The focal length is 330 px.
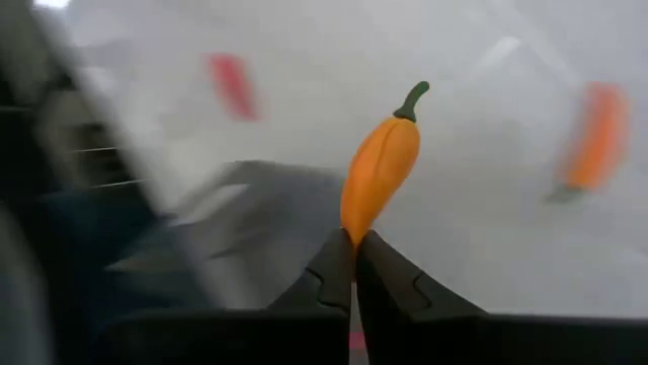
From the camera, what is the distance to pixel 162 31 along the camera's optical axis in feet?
0.942

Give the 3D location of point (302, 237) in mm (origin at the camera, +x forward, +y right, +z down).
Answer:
(249, -19, 40)

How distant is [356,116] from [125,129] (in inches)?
9.63

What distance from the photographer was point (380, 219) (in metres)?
0.222

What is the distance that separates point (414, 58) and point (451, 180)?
0.255ft

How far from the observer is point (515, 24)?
175mm

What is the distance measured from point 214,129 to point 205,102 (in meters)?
0.024

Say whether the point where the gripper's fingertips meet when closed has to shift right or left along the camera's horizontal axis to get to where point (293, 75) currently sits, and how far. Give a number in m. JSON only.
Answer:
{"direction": "left", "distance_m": 0.035}

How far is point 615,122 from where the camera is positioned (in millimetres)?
162

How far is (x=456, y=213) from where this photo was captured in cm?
20.1

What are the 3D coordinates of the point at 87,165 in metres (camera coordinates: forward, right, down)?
(0.297, -0.218, -0.017)

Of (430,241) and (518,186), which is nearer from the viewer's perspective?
(518,186)

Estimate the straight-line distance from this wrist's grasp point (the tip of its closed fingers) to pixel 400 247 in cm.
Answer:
11.8

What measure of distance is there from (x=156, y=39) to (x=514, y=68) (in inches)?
11.29

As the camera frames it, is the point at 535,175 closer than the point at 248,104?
Yes

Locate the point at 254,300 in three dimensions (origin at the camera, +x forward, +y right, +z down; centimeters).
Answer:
(27.5, -6.0, 9.7)

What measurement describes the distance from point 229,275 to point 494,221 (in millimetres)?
213

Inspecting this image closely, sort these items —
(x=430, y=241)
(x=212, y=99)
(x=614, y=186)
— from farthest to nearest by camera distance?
1. (x=212, y=99)
2. (x=430, y=241)
3. (x=614, y=186)

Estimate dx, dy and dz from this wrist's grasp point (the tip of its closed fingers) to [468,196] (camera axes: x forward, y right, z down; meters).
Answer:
(0.087, 0.074, -0.012)

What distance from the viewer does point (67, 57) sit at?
0.352 meters

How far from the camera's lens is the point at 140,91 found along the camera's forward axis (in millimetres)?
309

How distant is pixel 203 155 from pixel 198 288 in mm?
124

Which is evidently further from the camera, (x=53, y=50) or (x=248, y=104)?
(x=53, y=50)

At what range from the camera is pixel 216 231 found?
287mm

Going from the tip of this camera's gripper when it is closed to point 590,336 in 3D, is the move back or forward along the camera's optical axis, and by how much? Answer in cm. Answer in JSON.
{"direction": "back", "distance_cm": 7.3}

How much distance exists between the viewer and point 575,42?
0.165 m

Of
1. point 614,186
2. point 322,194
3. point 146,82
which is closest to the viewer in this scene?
point 614,186
